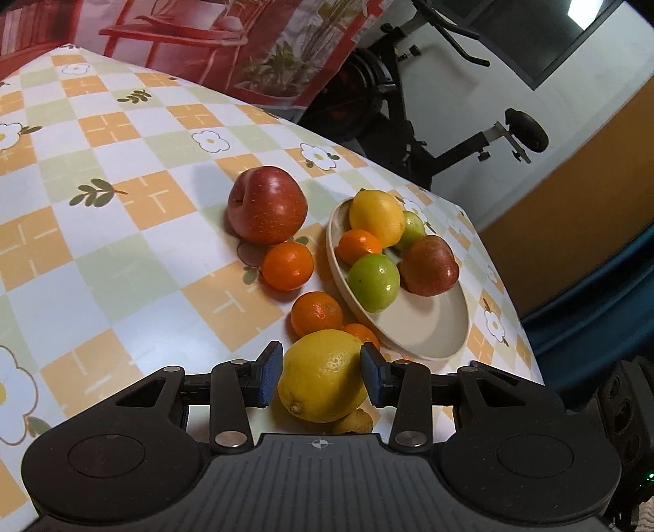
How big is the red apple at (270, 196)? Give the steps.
Actual size ~ 5.8 cm
Endpoints: (253, 243), (281, 169)
Size in pixels = sqrt((281 - 253)**2 + (243 - 169)**2) = 79 px
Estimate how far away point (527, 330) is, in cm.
84.7
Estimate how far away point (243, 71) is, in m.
0.804
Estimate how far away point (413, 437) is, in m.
0.061
